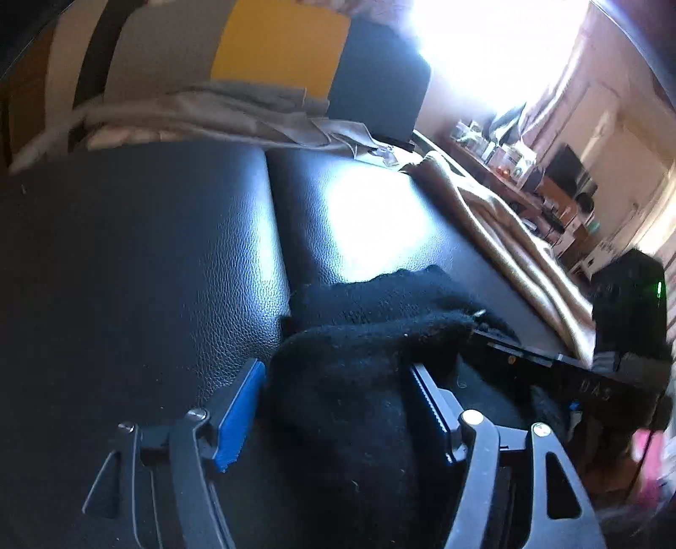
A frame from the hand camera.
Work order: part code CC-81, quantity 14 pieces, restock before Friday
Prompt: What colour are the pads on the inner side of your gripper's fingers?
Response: The pads are blue.

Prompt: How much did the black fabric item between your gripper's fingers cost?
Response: I can't tell its price from a photo.

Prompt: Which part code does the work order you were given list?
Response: CC-81

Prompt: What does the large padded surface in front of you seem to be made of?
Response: Black leather or imitation leather

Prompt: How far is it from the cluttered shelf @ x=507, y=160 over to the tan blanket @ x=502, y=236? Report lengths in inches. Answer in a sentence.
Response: Going straight from the cluttered shelf @ x=507, y=160 to the tan blanket @ x=502, y=236 covers 45.6 inches.

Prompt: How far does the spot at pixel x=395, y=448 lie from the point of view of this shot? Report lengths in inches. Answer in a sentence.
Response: The z-distance from the camera to the spot at pixel x=395, y=448 is 3.5 inches.

